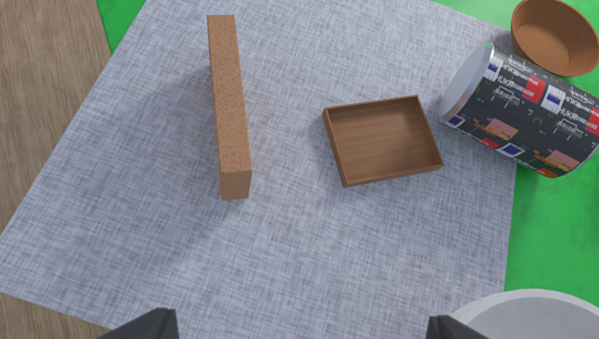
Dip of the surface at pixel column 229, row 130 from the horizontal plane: 0°
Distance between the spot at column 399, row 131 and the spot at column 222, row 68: 0.16 metres
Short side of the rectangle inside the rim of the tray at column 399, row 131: 0.07 metres
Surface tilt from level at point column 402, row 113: 0°
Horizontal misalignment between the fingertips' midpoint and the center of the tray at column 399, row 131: 0.18 metres
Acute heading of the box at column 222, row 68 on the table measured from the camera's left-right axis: 82°
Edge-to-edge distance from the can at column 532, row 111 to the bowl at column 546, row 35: 0.03 metres
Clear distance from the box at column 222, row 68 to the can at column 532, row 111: 0.17 metres
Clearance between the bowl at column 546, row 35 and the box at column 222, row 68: 0.26 metres
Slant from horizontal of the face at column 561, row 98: 6°
